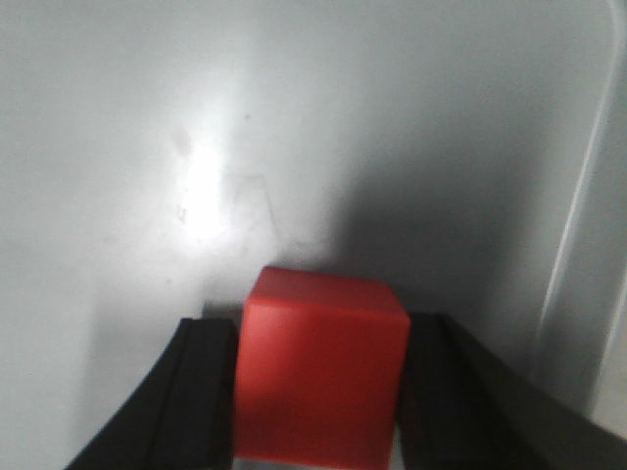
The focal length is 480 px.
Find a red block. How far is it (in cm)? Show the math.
Position in the image: (323, 343)
Opposite edges: (238, 360), (398, 381)
Apparent size = √((398 - 238)² + (381 - 360)²) = 161 px
Physical size ≈ 3.2 cm
Depth = focal length · physical size / apparent size = 480 · 3.2 / 161 = 9.5 cm
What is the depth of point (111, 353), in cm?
12.9
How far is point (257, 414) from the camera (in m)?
0.10
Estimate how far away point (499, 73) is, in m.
0.12
